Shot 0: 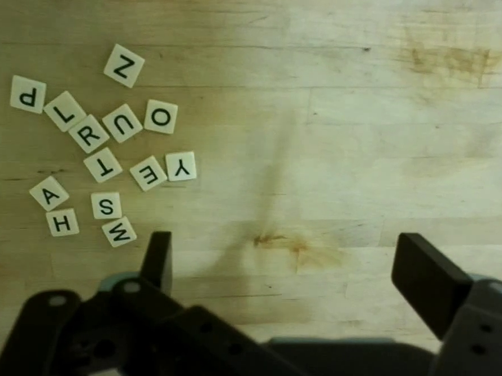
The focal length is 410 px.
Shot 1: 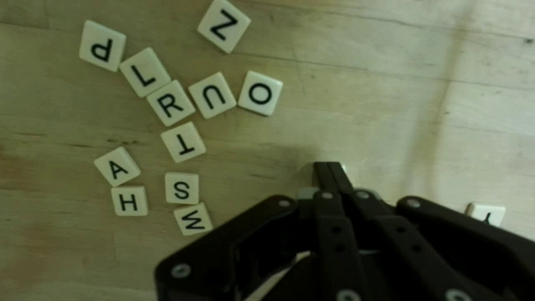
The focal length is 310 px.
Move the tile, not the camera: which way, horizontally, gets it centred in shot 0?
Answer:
Right.
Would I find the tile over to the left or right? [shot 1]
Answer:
Left.
